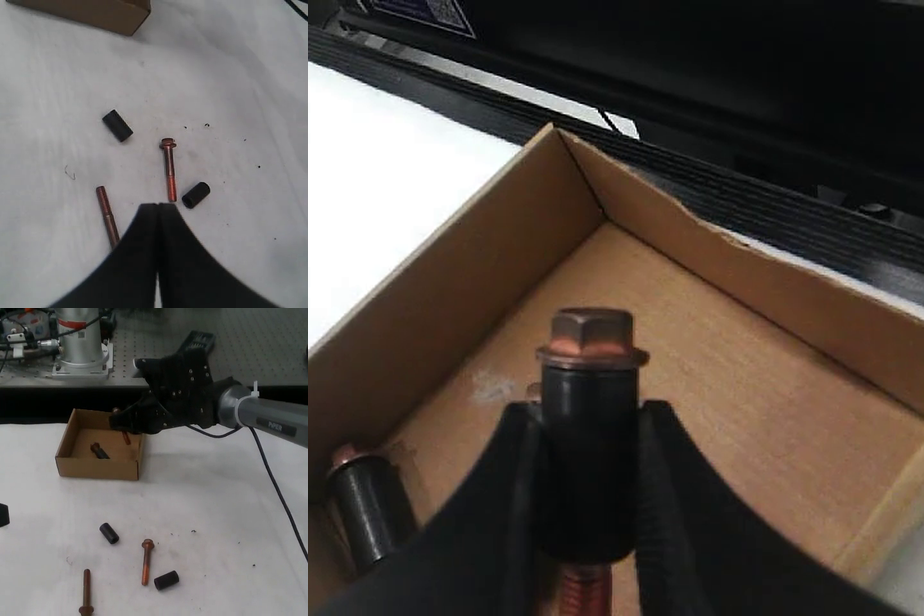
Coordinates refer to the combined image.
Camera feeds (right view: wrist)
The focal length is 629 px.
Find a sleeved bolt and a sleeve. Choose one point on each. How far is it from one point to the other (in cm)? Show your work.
Sleeved bolt: pixel (590, 384), depth ≈ 10.8 cm
Sleeve: pixel (588, 502), depth ≈ 10.8 cm
Difference across the image ≈ 2.0 cm
Depth difference = 10.8 − 10.8 = 0.0 cm
Distance = √(difference across the image² + depth difference²) = √(2.0² + 0.0²) = 2.0 cm
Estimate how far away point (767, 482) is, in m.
0.17
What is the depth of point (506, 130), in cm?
29.8
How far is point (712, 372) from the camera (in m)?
0.20
